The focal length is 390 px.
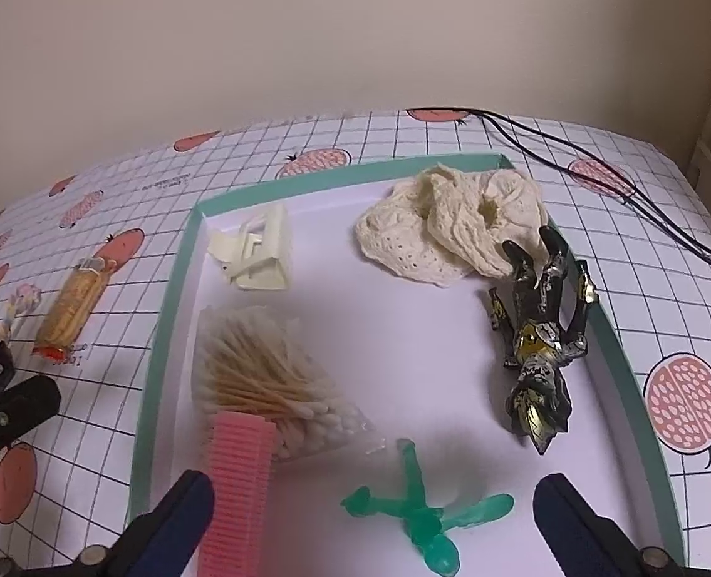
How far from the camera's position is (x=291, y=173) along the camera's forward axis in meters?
0.334

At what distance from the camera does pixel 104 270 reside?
0.273 meters

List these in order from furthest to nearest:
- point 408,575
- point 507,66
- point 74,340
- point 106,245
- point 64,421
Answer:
1. point 507,66
2. point 106,245
3. point 74,340
4. point 64,421
5. point 408,575

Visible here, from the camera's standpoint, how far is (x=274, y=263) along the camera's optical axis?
0.216 m

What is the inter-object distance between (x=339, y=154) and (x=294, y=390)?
0.250 meters

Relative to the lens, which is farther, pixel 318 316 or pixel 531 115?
pixel 531 115

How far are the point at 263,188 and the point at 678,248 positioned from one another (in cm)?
32.1

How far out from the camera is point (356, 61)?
0.391 m

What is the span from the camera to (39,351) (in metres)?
0.228

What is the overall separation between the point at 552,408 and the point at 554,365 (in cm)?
2.3

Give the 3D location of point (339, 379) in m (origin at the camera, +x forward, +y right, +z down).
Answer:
(0.189, -0.008, 0.045)

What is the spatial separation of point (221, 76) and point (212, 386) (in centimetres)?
41.2

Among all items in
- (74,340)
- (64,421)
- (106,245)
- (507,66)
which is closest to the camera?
(64,421)

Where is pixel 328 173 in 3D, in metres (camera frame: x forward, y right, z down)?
(0.271, -0.020, -0.084)

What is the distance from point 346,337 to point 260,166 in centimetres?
22.6

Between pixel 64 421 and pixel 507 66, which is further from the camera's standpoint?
pixel 507 66

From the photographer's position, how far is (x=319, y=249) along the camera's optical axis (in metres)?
0.254

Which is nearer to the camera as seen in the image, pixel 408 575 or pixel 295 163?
pixel 408 575

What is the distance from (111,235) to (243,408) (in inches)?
11.33

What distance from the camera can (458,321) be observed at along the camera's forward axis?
0.661 ft

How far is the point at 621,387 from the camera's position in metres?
0.143

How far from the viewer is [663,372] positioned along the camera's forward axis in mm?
165

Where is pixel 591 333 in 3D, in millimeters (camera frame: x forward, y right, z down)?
(169, 120, 18)
